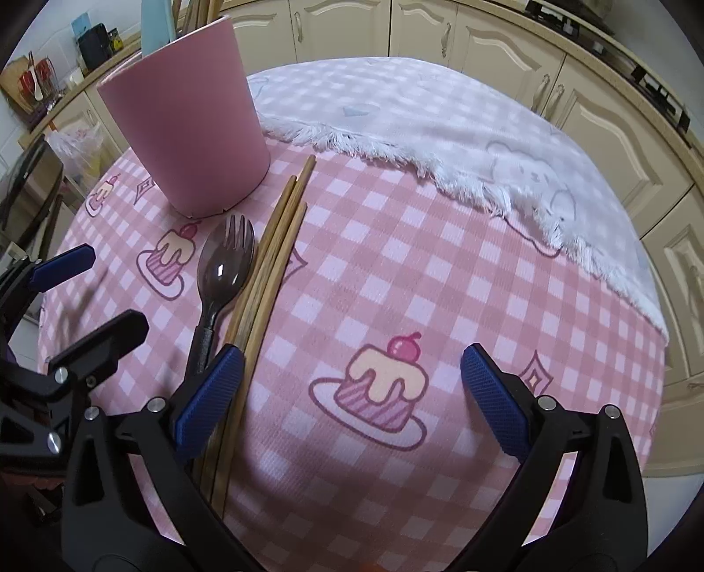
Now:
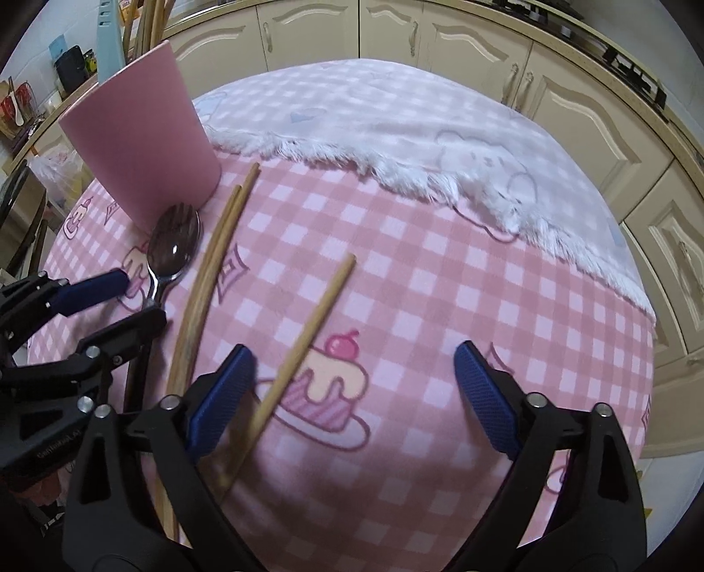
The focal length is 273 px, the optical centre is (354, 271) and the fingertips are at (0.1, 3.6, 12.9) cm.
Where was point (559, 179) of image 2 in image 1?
[594, 199]
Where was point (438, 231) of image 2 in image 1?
[492, 240]
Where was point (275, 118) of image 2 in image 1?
[326, 109]
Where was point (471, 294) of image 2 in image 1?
[519, 303]
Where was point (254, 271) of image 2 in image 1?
[313, 267]
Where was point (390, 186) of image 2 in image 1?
[448, 192]
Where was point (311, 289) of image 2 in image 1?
[374, 289]
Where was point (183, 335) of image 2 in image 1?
[233, 329]
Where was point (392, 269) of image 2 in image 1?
[452, 274]
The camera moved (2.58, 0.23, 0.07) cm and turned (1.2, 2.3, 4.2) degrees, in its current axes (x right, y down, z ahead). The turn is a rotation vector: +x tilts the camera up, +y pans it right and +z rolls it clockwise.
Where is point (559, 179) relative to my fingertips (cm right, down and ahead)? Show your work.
In image 1: (594, 199)
Lens distortion: too large to triangulate
Depth ≈ 16.4 cm
Right of the camera ≈ 16.5 cm
Down from the camera ≈ -7.4 cm
Offset = (right, down, depth) - fingertips = (16.5, -7.4, 16.4) - (0.1, 3.6, 12.9) = (16.4, -11.0, 3.5) cm
Between the fingers? no
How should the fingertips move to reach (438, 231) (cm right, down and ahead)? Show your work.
In image 1: (492, 240)
Lens distortion: too large to triangulate
Depth ≈ 14.4 cm
Right of the camera ≈ 4.6 cm
Down from the camera ≈ -2.2 cm
Offset = (right, down, depth) - fingertips = (4.6, -2.2, 14.4) - (0.1, 3.6, 12.9) = (4.5, -5.8, 1.5) cm
Between the fingers? no
